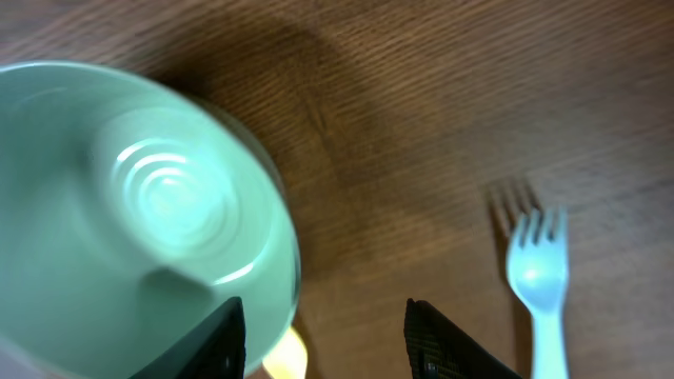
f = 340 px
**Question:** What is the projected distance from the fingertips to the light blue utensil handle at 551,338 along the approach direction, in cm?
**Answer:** About 5.3 cm along the axis.

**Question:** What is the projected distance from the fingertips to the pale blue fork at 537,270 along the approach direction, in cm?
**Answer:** About 5.4 cm along the axis.

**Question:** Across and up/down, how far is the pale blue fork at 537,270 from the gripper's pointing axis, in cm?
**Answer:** The sideways and vertical offset from the gripper's axis to the pale blue fork at 537,270 is 9.3 cm right and 2.7 cm down.

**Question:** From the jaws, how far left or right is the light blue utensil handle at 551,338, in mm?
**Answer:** Roughly 109 mm right for the light blue utensil handle at 551,338.

